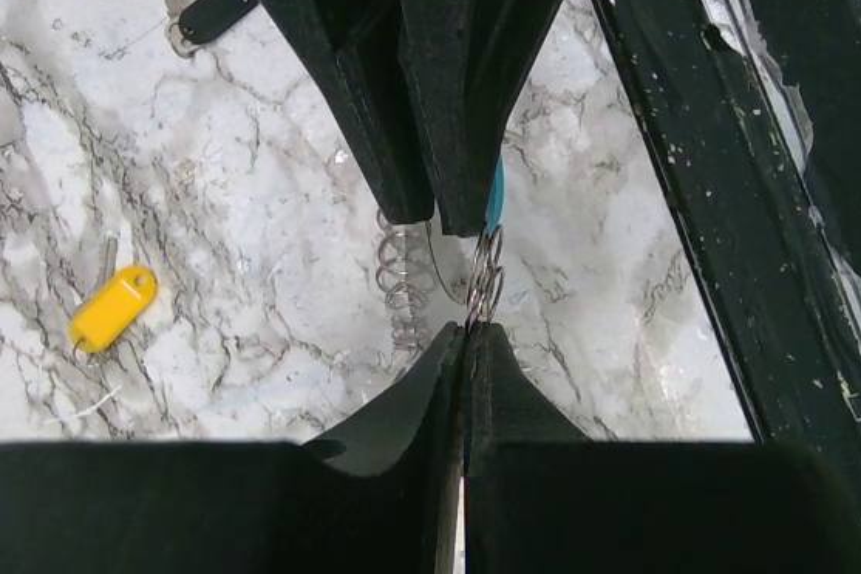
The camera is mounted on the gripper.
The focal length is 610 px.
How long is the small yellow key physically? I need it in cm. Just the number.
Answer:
5.0
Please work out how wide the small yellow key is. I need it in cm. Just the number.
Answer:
2.1
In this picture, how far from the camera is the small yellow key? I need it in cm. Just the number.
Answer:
29.6
